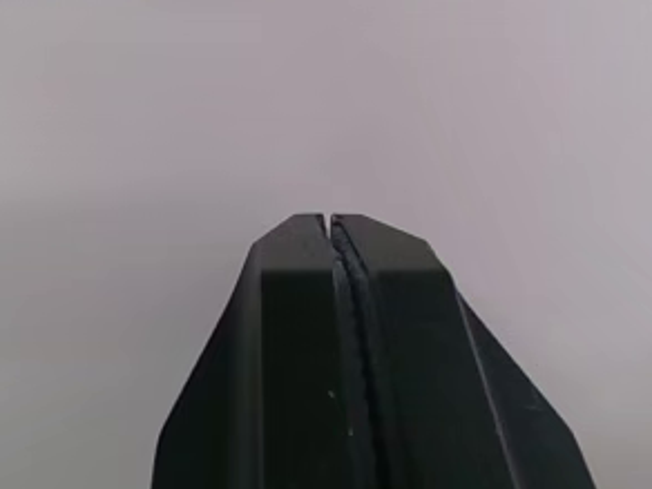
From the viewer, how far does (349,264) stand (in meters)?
0.08

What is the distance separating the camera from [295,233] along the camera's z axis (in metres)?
0.09

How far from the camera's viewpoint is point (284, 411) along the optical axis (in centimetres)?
6.4

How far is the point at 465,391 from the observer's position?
2.62 inches

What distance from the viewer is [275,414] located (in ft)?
0.21

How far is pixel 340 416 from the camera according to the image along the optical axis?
0.208 ft

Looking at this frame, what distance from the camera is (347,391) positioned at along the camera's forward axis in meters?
0.07
